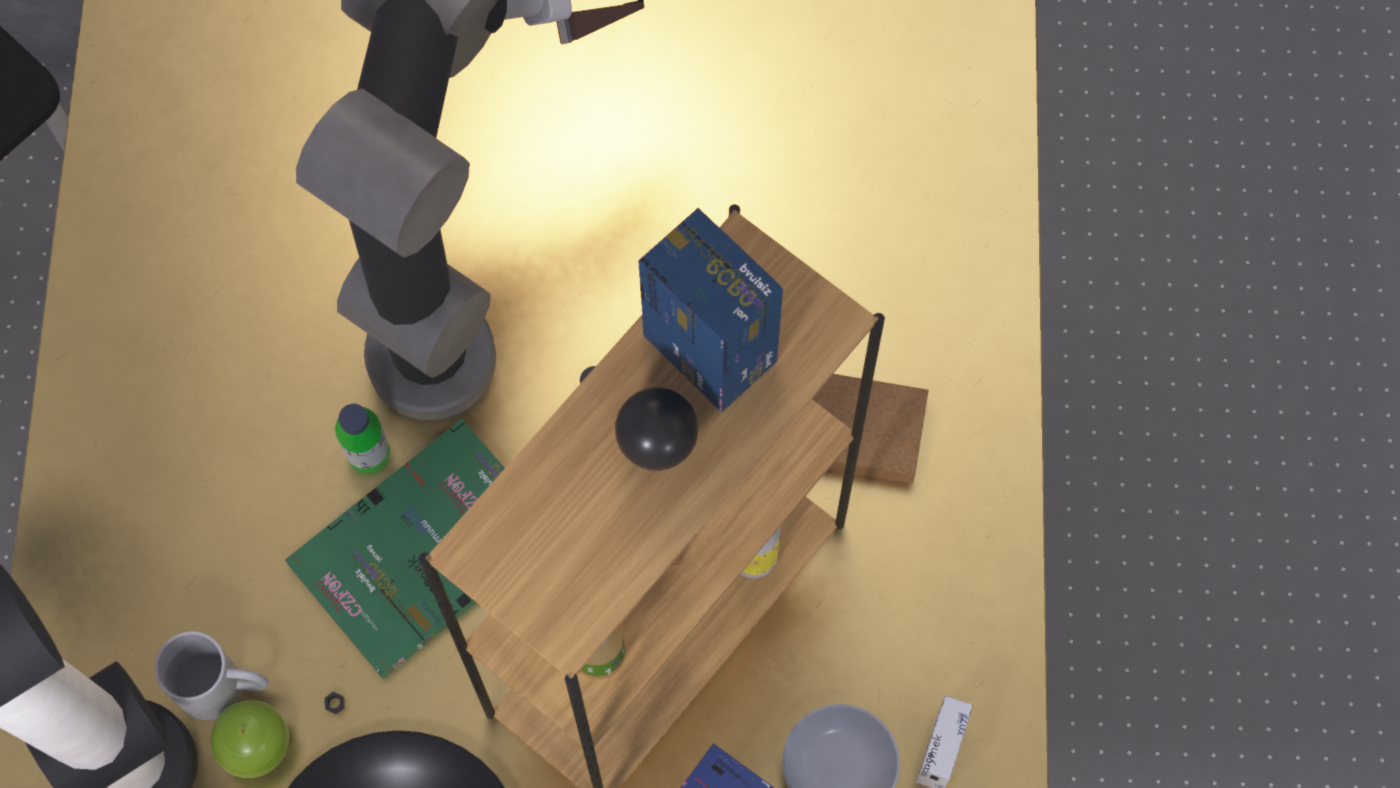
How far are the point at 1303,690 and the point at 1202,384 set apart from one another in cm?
46.7

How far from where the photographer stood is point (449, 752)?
8.210ft

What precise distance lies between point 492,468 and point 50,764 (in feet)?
1.855

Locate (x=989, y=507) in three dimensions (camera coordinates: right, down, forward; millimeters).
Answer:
(309, 121, 2607)

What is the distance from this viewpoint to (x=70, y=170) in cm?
273.7

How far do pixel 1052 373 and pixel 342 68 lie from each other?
1262 mm

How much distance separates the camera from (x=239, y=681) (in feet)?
8.269

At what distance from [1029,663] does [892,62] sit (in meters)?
0.708

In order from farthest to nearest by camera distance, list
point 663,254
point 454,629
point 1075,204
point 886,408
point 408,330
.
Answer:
point 1075,204, point 886,408, point 408,330, point 454,629, point 663,254

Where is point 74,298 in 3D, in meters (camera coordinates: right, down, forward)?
(-0.689, -0.105, 2.688)

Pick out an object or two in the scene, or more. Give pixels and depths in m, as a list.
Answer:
- book (387,547): 2.579 m
- box (944,743): 2.450 m

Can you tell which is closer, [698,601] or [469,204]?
[698,601]

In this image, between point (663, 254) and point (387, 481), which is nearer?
point (663, 254)

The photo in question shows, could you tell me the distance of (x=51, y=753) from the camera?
219.5cm

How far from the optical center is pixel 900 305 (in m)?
2.682

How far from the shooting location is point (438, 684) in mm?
2547

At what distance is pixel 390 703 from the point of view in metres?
2.541

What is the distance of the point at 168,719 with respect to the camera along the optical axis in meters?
2.501
